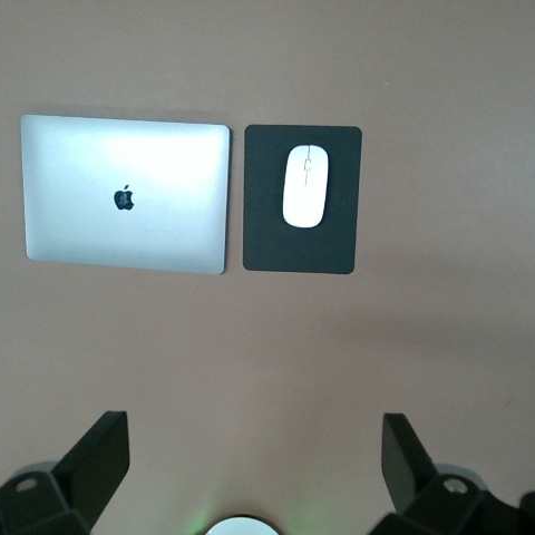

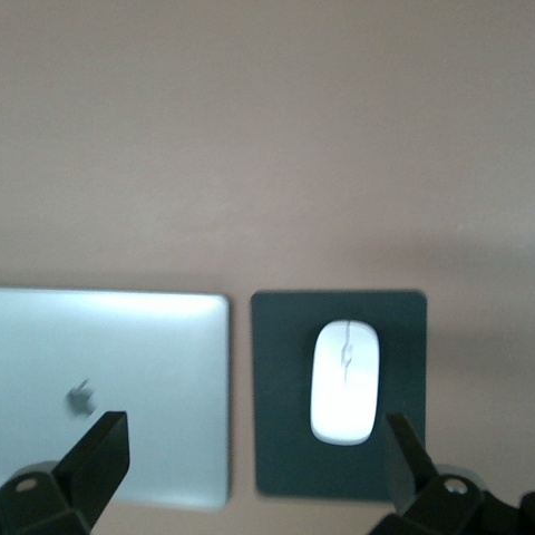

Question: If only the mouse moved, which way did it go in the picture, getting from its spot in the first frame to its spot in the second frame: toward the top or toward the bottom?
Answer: Toward the bottom

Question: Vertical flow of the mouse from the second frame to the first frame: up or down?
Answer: Up

